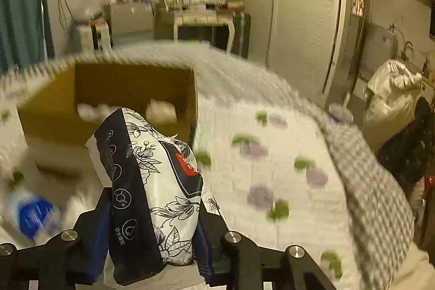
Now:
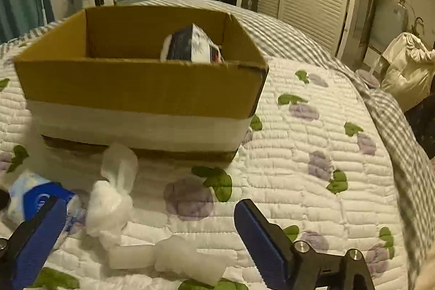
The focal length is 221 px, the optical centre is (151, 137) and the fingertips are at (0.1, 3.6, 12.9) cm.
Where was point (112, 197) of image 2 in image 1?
[80, 208]
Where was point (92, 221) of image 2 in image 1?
[65, 226]
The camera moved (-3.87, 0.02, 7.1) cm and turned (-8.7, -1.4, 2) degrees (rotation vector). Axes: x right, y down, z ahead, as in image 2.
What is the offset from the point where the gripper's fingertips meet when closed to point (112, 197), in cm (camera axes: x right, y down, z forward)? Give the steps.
Match in image 1: (80, 208)
Lens distortion: too large to triangulate
Depth by eye ≈ 16.0 cm
Right of the camera ≈ -2.9 cm
Down from the camera ≈ 4.5 cm
Offset = (right, down, depth) − fingertips = (-2.9, 4.5, 16.0) − (0.1, 3.6, 12.9) = (-3.0, 0.9, 3.1) cm
Would the fingertips close on that exact spot? no
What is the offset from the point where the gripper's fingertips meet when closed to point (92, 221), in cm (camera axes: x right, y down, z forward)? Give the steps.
Match in image 1: (65, 226)
Lens distortion: too large to triangulate
Depth by eye ≈ 15.7 cm
Right of the camera ≈ -4.5 cm
Down from the camera ≈ 6.5 cm
Offset = (right, down, depth) − fingertips = (-4.5, 6.5, 15.7) − (0.1, 3.6, 12.9) = (-4.6, 2.9, 2.8) cm
Would the fingertips close on that exact spot? no
